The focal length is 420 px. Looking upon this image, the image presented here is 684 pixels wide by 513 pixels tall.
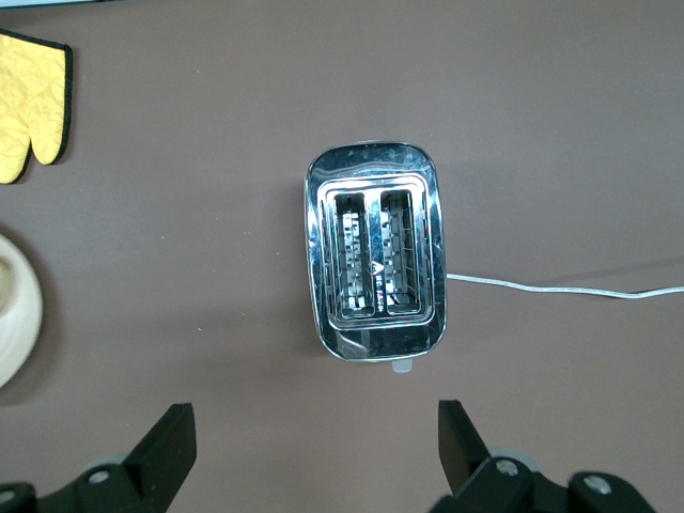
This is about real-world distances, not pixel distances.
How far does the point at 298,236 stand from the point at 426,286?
247 mm

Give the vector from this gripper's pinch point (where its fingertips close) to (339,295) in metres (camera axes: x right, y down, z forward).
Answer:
(0.005, -0.017, 0.315)

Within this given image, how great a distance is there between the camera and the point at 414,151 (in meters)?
0.461

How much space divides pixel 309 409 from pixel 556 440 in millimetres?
400

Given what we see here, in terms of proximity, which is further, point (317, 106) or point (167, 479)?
point (317, 106)

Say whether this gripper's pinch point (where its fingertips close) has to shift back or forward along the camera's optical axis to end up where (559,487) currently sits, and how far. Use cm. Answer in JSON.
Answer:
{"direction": "back", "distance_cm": 5.9}

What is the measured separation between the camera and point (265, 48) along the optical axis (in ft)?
2.072

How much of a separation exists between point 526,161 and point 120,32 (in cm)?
65.8

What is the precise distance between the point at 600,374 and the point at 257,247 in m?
0.580

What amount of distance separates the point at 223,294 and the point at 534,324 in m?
0.492

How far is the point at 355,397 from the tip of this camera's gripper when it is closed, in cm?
52.1

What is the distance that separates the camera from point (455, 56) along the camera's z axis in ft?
2.067

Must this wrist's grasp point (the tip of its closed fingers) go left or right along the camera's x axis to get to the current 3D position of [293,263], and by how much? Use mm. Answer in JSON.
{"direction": "left", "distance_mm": 69}

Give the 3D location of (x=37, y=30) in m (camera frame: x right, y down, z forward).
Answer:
(-0.472, -0.350, 0.632)

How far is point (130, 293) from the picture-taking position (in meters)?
0.650

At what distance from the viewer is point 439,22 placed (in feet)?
2.059

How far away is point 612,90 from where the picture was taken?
631 mm

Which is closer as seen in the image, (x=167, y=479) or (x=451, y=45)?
(x=167, y=479)

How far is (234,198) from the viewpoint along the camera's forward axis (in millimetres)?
643

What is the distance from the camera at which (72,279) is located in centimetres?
65.0

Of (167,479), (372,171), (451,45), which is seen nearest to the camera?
(167,479)

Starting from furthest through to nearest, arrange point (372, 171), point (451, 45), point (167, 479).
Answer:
point (451, 45) → point (372, 171) → point (167, 479)

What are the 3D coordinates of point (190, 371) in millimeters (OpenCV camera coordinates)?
(-245, 181, 657)

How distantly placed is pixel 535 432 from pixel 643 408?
6.93 inches

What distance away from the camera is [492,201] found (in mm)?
641

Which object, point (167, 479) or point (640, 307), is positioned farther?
point (640, 307)

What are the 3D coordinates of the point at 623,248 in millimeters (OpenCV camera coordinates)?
(437, -15, 643)
